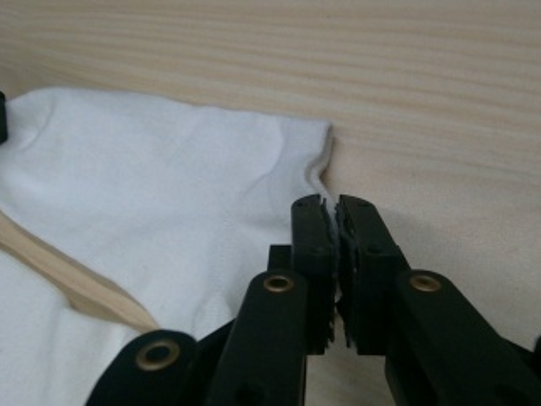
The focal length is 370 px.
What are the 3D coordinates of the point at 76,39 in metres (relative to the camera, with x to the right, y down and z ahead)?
(-0.110, -0.094, 0.218)

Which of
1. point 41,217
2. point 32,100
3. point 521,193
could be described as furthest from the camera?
point 32,100

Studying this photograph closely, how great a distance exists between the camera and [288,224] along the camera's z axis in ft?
0.332

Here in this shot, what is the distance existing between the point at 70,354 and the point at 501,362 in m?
0.127

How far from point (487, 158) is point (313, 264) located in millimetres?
78

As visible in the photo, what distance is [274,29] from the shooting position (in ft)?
0.564

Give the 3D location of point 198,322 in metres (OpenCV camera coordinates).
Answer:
(-0.019, 0.031, 0.097)

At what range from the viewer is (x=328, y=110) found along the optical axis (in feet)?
0.468

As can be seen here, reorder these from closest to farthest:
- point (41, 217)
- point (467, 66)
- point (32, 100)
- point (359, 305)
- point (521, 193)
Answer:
point (359, 305) → point (521, 193) → point (467, 66) → point (41, 217) → point (32, 100)

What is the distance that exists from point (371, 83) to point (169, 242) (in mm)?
96

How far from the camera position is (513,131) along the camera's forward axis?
4.57 inches

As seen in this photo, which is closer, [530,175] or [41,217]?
[530,175]

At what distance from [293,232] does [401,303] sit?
0.028 meters

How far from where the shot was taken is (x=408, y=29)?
148mm

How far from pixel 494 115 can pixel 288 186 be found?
3.02 inches

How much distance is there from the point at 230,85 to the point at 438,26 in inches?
3.56

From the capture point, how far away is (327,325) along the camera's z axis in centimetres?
7.8

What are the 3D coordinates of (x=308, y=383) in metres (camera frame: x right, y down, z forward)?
(0.011, 0.051, 0.104)

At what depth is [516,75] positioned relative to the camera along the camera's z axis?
12.4 centimetres

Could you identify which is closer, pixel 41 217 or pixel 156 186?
pixel 156 186

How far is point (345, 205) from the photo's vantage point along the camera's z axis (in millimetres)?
93

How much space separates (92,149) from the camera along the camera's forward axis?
165 millimetres

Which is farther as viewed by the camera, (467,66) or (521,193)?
(467,66)
